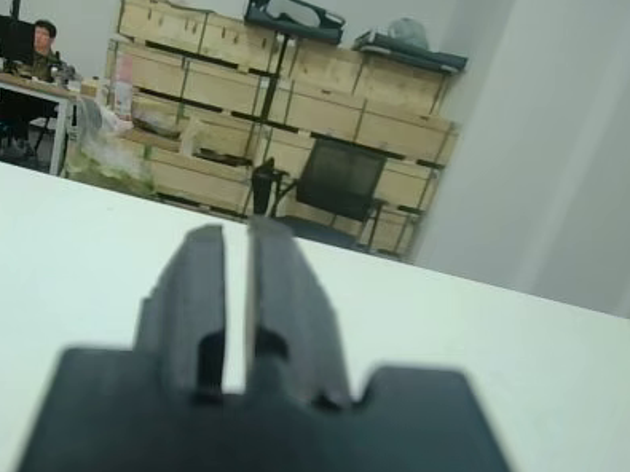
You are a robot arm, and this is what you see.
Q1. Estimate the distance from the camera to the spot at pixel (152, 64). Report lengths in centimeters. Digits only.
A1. 291

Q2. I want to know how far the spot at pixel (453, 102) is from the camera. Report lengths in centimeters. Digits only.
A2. 282

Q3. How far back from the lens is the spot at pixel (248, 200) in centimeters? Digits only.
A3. 288

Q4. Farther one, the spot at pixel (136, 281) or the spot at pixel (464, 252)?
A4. spot at pixel (464, 252)

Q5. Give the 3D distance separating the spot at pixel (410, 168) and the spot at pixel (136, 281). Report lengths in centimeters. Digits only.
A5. 275

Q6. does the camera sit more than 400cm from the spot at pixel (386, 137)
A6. No.

